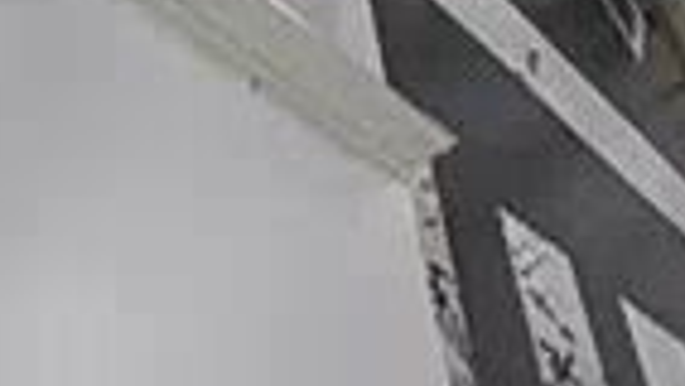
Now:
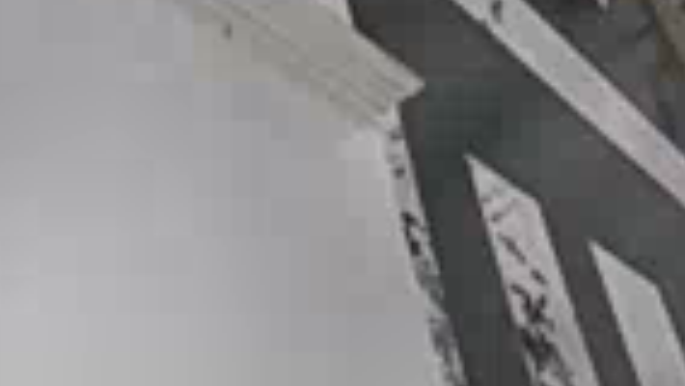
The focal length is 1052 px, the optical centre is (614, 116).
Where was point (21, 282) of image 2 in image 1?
[16, 351]
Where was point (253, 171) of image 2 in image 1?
[273, 230]
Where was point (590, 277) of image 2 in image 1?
[620, 335]
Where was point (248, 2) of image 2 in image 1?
[277, 52]
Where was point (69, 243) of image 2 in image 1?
[72, 308]
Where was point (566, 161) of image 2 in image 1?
[598, 215]
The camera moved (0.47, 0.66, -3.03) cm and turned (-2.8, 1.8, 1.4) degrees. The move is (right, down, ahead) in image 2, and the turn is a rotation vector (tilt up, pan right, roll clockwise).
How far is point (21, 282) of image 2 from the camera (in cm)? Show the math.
In image 1: (16, 351)
Lens distortion: small
Without the rotation = (16, 351) rotated by (2.8, -1.8, -1.4) degrees = (-17, 316)
Parallax in x = -17 - 21 = -38 px
Pixels from centre = -17 - 614 = -631 px
Depth = (focal length * move right - pixels from centre * move ahead) / parallax = (1052 * 0.47 - (-631) * (-3.03)) / (-38) = (494.44 - 1911.93) / (-38) = -1417.49 / (-38) = 37.3 cm
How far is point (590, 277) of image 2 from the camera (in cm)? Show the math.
In image 1: (620, 335)
Lens distortion: small
Without the rotation = (620, 335) rotated by (2.8, -1.8, -1.4) degrees = (592, 282)
Parallax in y = 282 - 277 = 5 px, too small to triangulate
Estimated depth: about 336.6 cm
